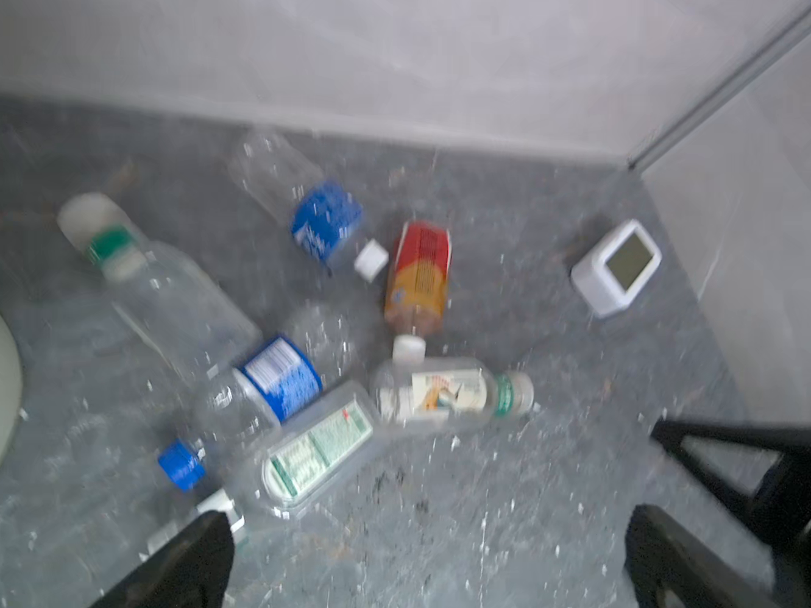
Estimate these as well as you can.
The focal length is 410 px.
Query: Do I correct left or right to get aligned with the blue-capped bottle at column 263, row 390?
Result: left
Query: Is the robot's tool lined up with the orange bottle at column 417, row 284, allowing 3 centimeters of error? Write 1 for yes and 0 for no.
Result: 0
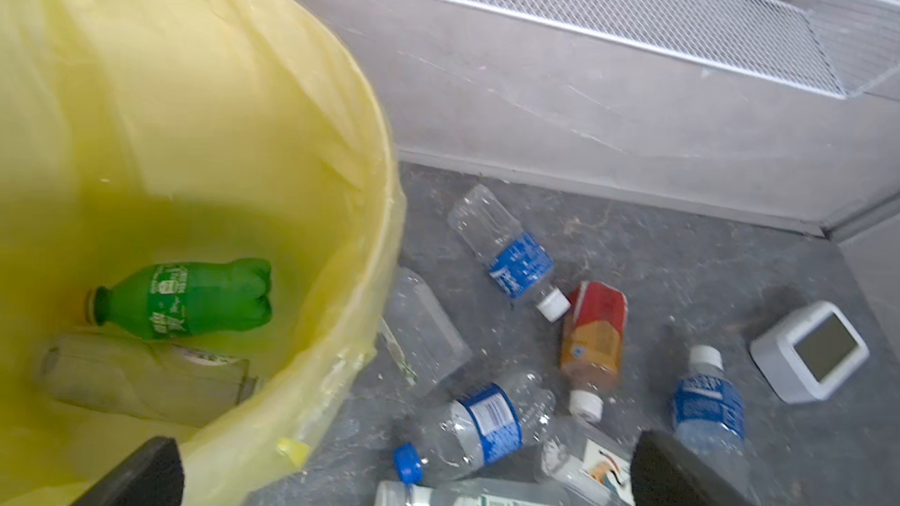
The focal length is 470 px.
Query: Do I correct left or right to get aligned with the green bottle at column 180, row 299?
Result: left
